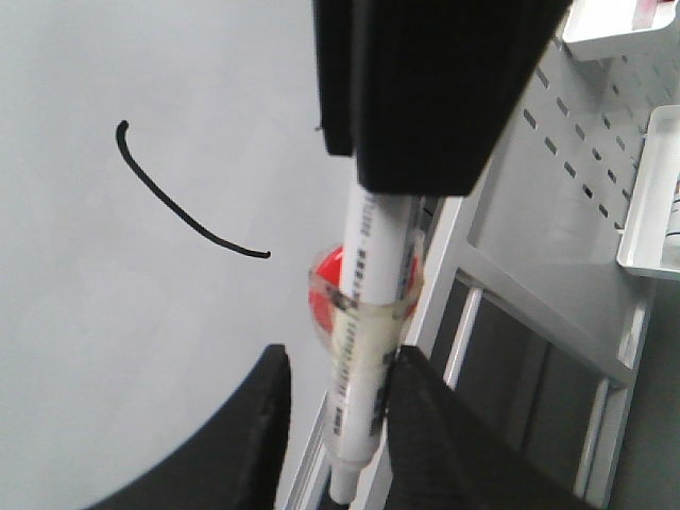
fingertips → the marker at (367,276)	2.8 cm.
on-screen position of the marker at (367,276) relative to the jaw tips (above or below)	Above.
